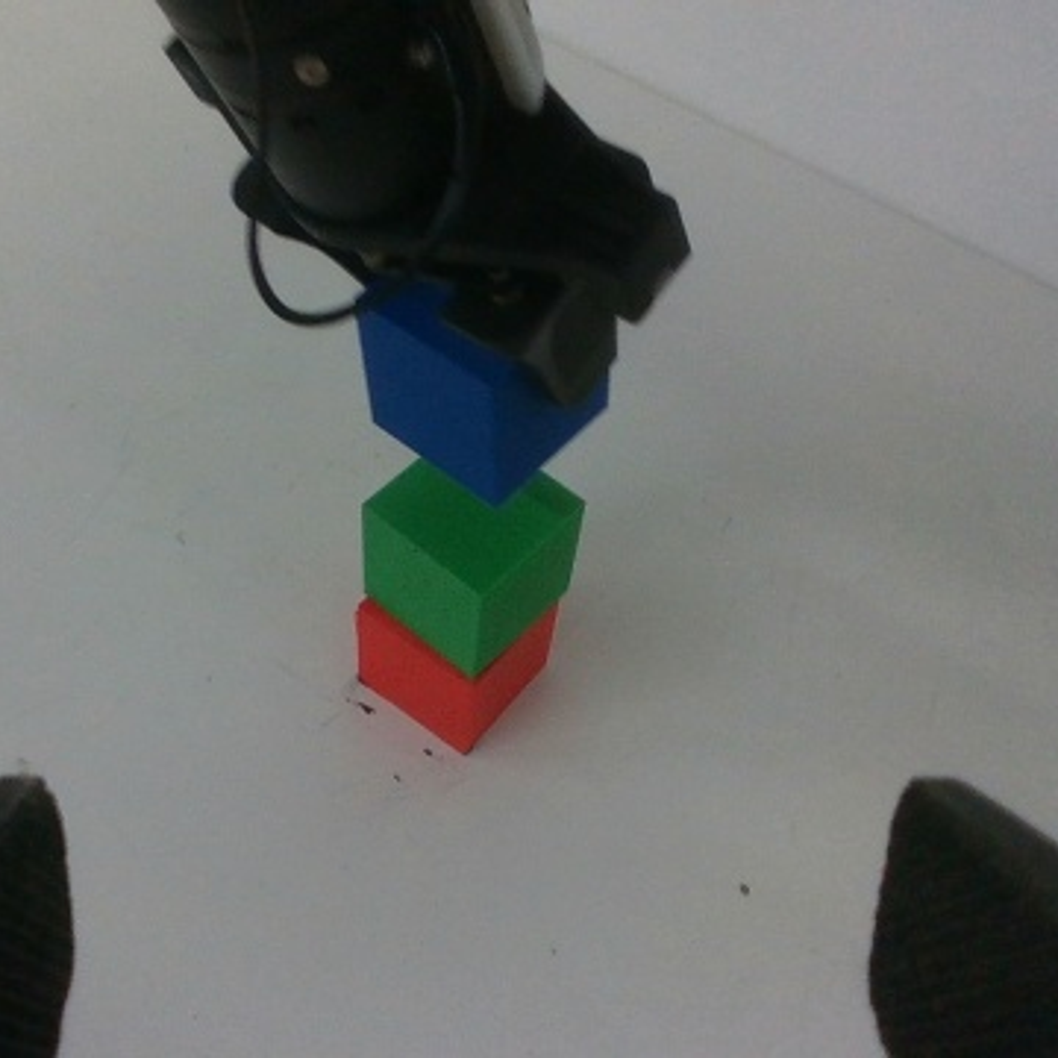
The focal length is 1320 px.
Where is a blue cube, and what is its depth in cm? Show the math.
Pixel: (462, 401)
Edges: (360, 334), (558, 449)
Span in pixels = √((558 − 360)² + (449 − 334)²) = 229 px
Real span ≈ 6.3 cm
Depth = focal length × real span / span in pixels = 1320 × 6.3 / 229 = 36.3 cm
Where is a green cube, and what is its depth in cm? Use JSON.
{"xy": [468, 559], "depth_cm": 39.0}
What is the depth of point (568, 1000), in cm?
42.1
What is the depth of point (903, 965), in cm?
11.3
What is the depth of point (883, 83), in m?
0.605
